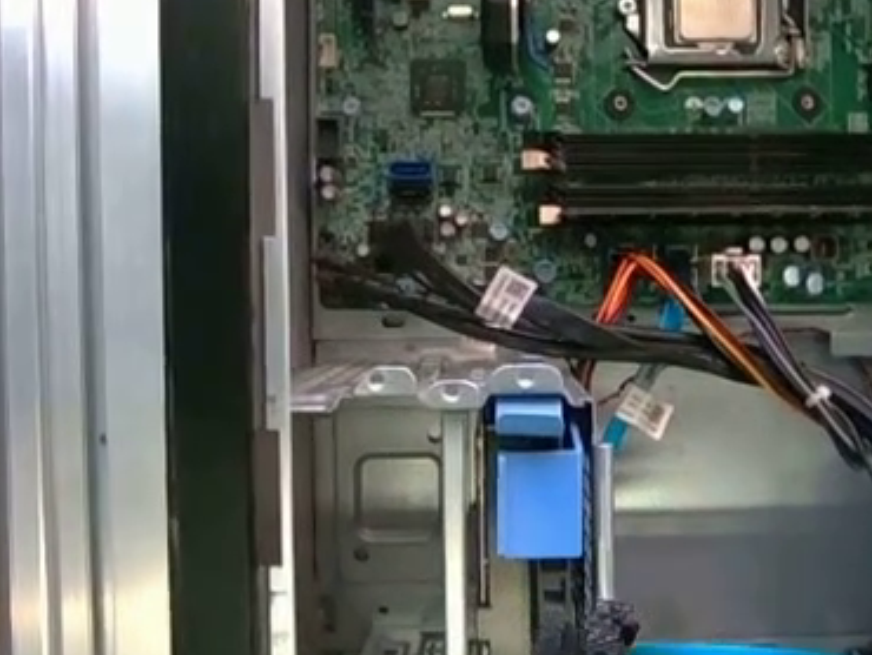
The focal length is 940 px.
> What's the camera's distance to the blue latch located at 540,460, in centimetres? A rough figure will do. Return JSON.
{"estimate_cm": 23}
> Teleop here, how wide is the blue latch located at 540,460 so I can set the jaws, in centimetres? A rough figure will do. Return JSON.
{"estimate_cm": 2}
